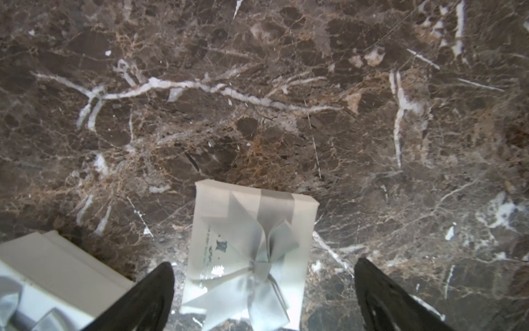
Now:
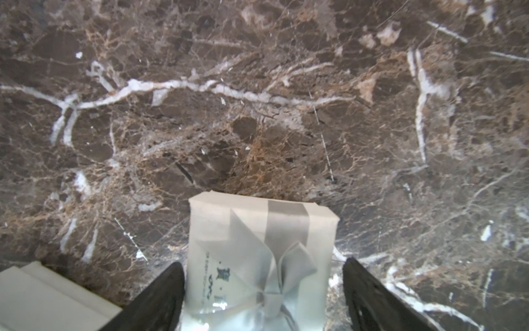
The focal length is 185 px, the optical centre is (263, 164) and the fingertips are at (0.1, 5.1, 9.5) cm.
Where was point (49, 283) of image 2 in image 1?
[66, 249]
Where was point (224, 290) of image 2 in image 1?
[222, 259]
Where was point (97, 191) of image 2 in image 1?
[114, 172]
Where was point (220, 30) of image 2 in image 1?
[232, 41]
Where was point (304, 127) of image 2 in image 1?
[298, 130]
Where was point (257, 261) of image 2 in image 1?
[250, 236]
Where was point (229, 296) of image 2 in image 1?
[225, 264]
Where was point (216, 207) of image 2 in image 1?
[218, 189]
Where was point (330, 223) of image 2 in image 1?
[311, 207]
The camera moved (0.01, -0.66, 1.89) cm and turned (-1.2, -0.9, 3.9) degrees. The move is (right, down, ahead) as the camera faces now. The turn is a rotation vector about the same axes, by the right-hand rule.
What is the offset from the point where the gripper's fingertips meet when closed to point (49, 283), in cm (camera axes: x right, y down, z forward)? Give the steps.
In image 1: (66, 249)
Lens distortion: small
With the camera's turn undone = (66, 249) rotated by (1.2, 0.9, -3.9) degrees = (80, 256)
Shift in x = 80 - 49 = 31 px
Pixels from centre = 80 - 263 = -183 px
Depth = (focal length · move right - pixels from centre · move ahead) / shift = (185 · 0.01 - (-183) · 1.89) / 31 = (1.85 - (-345.87)) / 31 = 347.72 / 31 = 11.2 cm
Right of the camera ≈ -13.0 cm
Down from the camera ≈ 6.7 cm
From the fingertips = (right, down, depth) - fingertips = (-13.0, 6.7, 11.2) - (0.1, 5.1, 9.5) = (-13.1, 1.6, 1.7) cm
Would the fingertips close on that exact spot? no
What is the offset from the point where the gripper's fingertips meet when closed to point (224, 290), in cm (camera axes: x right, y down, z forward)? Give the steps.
In image 1: (222, 259)
Lens distortion: small
With the camera's turn undone = (222, 259) rotated by (1.2, 0.9, -3.9) degrees = (232, 256)
Shift in y = 256 - 290 = -34 px
Pixels from centre = 256 - 164 = 92 px
Depth = (focal length · move down - pixels from centre · move ahead) / shift = (185 · (-0.66) - 92 · 1.89) / (-34) = (-122.1 - 173.88) / (-34) = -295.98 / (-34) = 8.7 cm
Right of the camera ≈ -1.8 cm
Down from the camera ≈ 5.5 cm
From the fingertips = (right, down, depth) - fingertips = (-1.8, 5.5, 8.7) - (0.1, 5.1, 9.5) = (-1.9, 0.4, -0.8) cm
Would the fingertips close on that exact spot? yes
